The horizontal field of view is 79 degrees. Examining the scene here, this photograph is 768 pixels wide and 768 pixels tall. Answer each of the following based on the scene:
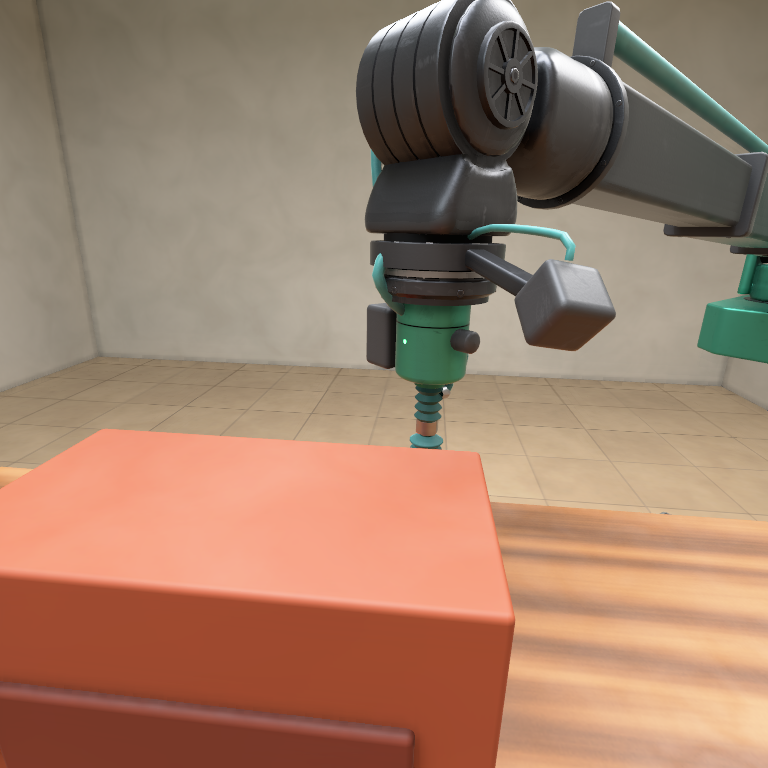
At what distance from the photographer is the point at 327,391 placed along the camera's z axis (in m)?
3.18

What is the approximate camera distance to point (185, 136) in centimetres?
331.7

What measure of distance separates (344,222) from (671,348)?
2.60m

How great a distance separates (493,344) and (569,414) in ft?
2.98

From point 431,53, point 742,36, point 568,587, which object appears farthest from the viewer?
point 742,36

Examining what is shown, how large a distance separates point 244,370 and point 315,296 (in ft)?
2.64

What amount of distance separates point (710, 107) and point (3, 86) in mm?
4069

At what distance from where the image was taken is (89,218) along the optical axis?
11.706 ft

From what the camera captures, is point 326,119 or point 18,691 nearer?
point 18,691

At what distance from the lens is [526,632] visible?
295 millimetres

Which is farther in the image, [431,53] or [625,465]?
[625,465]

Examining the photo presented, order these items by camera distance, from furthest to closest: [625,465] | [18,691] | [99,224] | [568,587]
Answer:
[99,224], [625,465], [568,587], [18,691]

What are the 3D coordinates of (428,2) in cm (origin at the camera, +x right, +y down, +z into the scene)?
(28.3, -242.5, 292.9)

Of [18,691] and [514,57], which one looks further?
[514,57]

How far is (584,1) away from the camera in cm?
284.8

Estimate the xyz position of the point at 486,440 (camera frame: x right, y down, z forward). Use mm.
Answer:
(549, 303, 2470)

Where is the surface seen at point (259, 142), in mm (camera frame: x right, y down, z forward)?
(-886, -1719, 3280)

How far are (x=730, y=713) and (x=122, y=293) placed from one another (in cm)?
427.1

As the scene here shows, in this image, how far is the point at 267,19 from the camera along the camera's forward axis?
9.991 feet

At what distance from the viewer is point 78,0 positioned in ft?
10.24

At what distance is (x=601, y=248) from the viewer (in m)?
3.27

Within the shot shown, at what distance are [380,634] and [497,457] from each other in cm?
227.4

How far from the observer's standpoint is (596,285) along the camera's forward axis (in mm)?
162
